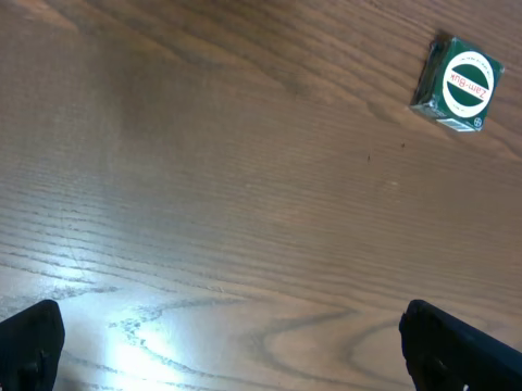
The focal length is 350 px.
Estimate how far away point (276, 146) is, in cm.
29.6
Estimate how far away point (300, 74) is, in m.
0.293
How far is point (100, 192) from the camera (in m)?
0.264
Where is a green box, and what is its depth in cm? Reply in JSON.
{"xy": [461, 74], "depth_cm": 30.6}
